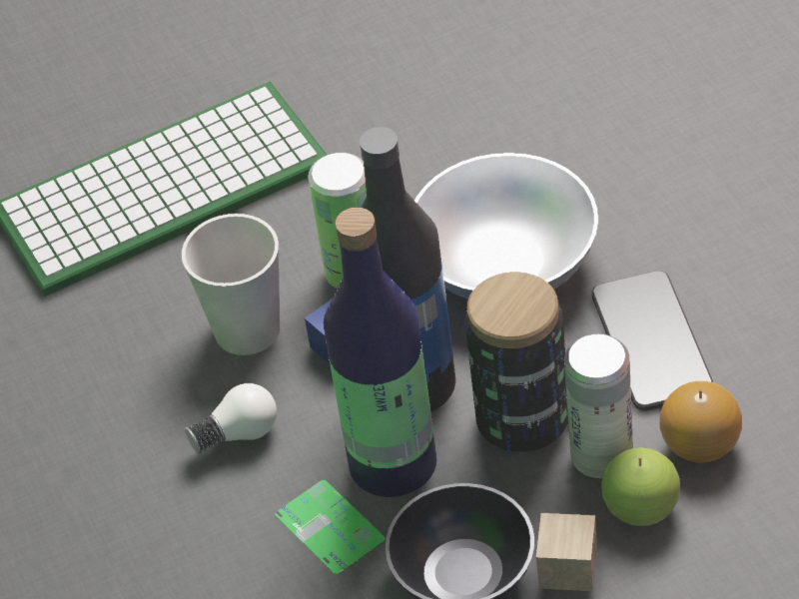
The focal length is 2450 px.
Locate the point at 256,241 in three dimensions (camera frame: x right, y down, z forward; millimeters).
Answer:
(-127, -52, 2169)

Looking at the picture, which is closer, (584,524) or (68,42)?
(584,524)

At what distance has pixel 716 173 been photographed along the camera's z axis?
2.29 m

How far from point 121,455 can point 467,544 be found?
32.3 cm

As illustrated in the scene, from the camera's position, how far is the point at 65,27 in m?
2.51

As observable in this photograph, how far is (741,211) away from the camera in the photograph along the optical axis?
7.384ft

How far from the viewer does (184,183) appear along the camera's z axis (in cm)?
232.2

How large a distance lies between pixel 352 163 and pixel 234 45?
1.202 feet

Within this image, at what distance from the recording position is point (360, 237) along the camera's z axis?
6.115 ft

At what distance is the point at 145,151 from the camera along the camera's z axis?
235.3 centimetres

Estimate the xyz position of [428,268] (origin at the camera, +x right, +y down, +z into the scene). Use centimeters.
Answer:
(2.4, -2.6, 200.4)

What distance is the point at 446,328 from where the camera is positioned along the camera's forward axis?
6.830ft

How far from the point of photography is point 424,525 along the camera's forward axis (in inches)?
79.68

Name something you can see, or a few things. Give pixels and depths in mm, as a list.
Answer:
- keyboard (158,188): 2318 mm
- cube (566,552): 1963 mm

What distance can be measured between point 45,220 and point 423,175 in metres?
0.36

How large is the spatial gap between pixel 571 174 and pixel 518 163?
0.06 meters

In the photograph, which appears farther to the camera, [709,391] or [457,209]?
[457,209]

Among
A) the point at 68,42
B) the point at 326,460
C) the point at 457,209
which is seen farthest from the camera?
the point at 68,42
